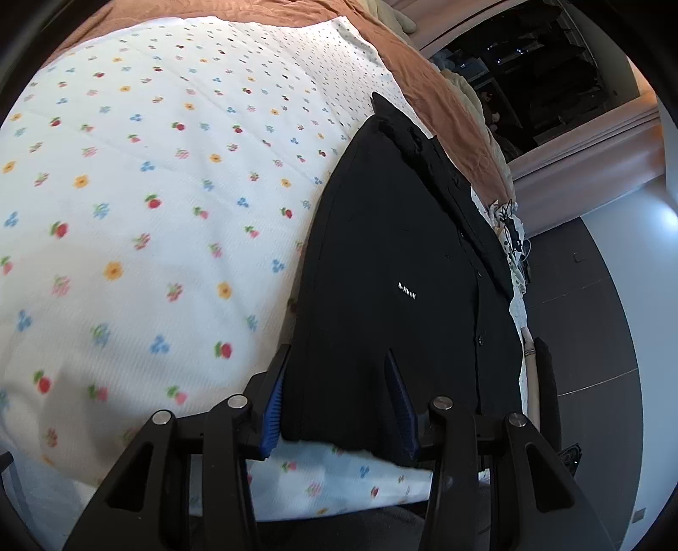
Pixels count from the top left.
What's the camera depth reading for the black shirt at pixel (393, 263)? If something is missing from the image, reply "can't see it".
190 mm
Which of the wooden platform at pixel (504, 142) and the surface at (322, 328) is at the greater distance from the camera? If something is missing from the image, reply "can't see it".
can't see it
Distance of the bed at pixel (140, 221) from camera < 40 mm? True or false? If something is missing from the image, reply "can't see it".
false
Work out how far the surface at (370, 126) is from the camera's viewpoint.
270 mm
